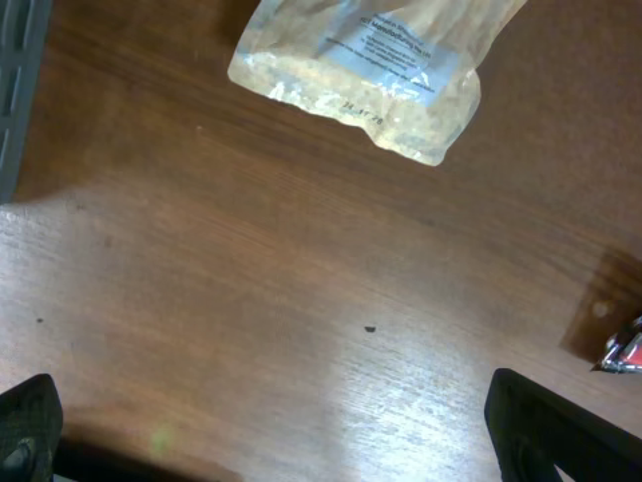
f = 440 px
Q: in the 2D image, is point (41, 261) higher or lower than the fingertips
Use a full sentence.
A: In the 2D image, point (41, 261) appears higher than the fingertips.
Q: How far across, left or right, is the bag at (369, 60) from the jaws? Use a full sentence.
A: I need to move sideways to line up with the bag at (369, 60), and the move is 51 mm to the right.
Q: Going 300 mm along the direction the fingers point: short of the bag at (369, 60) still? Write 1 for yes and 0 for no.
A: 0
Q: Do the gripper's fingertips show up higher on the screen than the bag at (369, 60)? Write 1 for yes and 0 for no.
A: 0.
